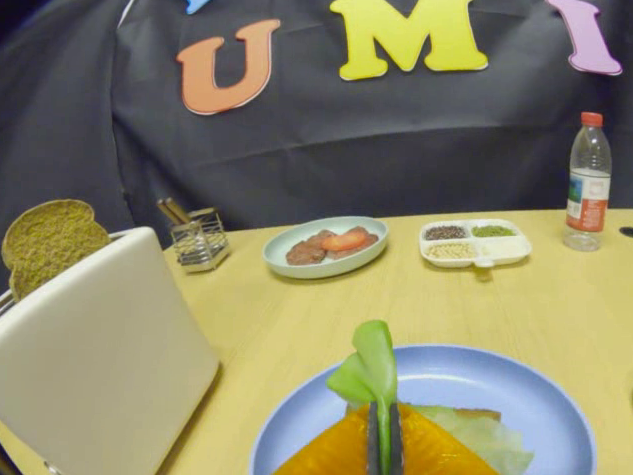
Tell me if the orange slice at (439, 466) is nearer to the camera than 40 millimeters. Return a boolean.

false

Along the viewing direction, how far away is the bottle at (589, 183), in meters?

0.321 meters

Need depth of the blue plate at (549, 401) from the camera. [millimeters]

136 millimeters

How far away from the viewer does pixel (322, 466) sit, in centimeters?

7.9 centimeters

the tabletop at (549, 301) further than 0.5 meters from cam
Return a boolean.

false

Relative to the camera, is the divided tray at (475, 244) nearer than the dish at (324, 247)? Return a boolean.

true

